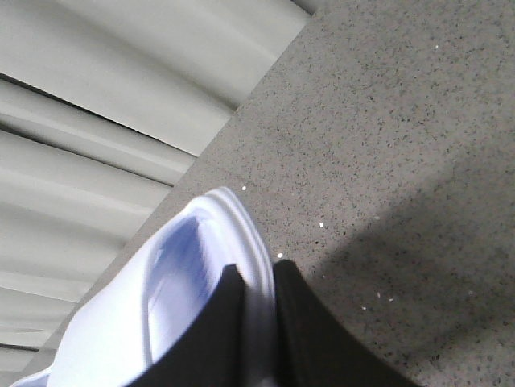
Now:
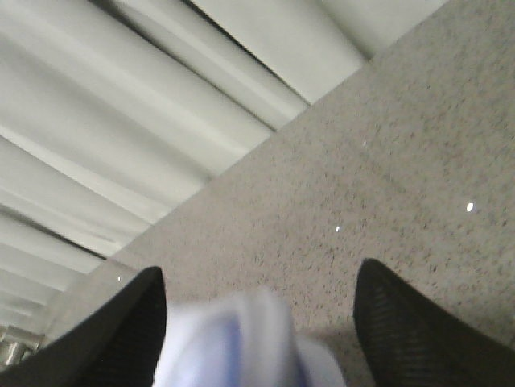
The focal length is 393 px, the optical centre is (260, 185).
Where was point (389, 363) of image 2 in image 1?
on the gripper
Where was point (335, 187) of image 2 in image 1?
hidden
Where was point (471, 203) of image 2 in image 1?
[318, 225]
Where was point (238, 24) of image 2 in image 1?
[108, 105]
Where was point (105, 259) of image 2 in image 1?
[37, 350]
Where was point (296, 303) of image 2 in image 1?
hidden
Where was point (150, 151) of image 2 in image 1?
[55, 234]
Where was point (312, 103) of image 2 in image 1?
[198, 155]
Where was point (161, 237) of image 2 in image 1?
hidden
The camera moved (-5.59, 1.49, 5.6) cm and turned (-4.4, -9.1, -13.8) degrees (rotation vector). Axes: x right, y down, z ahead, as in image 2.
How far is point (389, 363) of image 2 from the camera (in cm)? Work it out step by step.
Same point in image 1: it moves with the camera, so can't triangulate
Depth ≈ 9.2 cm
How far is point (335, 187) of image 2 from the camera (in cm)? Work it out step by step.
Same point in image 1: hidden, so can't triangulate
Depth ≈ 43.8 cm
